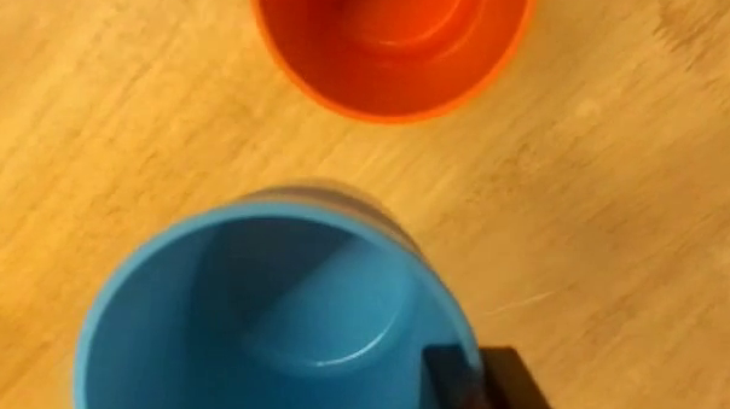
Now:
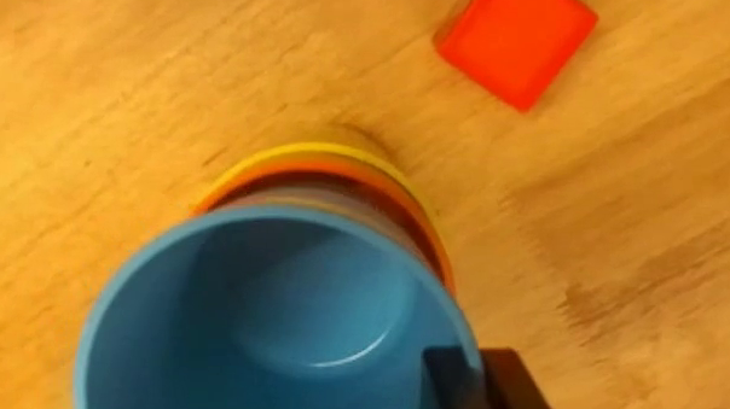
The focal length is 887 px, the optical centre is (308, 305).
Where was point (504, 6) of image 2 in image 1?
out of view
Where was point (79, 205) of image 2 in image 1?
[162, 40]
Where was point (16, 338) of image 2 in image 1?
[129, 193]
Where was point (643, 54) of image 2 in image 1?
out of view
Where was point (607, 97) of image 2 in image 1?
out of view
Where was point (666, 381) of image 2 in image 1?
out of view
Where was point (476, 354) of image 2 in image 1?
on the gripper
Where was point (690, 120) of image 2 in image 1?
out of view
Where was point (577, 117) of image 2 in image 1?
out of view
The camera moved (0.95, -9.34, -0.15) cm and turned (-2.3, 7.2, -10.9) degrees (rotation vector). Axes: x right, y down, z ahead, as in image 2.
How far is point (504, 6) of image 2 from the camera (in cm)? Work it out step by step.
Same point in image 1: out of view, so can't triangulate
Depth ≈ 27.3 cm
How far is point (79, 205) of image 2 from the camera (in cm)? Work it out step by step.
Same point in image 1: (162, 40)
Lens distortion: small
Corrected for the turn = (162, 40) rotated by (2.3, -7.2, 10.9) degrees = (101, -41)
Disparity in y = -41 - 205 = -246 px
Pixels from centre = -41 - 305 = -346 px
Depth = (focal length × move down - pixels from centre × move ahead) / disparity = (887 × (-9.34) - (-346) × (-0.15)) / (-246) = (-8284.58 - 51.9) / (-246) = -8336.48 / (-246) = 33.9 cm
